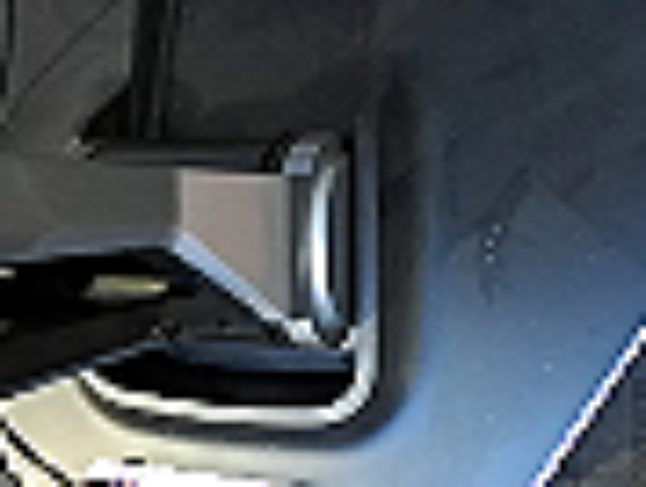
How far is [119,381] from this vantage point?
45.6cm

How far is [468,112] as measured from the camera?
15.58 inches

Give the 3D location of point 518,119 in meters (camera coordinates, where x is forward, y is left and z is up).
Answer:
(0.384, -0.122, 0.077)

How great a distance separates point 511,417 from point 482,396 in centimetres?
2.1

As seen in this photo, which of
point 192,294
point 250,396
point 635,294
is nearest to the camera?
point 192,294

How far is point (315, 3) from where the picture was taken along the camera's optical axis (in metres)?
0.474

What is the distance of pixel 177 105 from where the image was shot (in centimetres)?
50.1

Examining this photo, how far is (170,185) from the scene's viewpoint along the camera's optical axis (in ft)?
0.836

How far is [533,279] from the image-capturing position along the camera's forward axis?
0.375 metres

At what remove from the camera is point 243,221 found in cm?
29.4

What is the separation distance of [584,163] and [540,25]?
9.1 cm

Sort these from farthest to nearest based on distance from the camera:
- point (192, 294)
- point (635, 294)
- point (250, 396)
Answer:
point (250, 396) > point (635, 294) > point (192, 294)

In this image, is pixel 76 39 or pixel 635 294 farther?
pixel 76 39

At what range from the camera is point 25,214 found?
0.640ft

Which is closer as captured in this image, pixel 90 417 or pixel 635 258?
pixel 635 258

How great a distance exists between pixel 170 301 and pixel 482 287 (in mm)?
196

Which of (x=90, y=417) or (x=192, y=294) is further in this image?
(x=90, y=417)

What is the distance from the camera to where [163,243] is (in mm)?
257

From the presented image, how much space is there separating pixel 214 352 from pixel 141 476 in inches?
3.86

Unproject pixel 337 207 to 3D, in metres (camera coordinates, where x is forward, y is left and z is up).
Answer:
(0.353, -0.009, 0.020)

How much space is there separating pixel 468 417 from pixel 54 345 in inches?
9.97

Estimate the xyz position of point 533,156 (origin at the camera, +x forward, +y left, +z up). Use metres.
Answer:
(0.380, -0.130, 0.054)

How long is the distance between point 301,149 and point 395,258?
100 mm
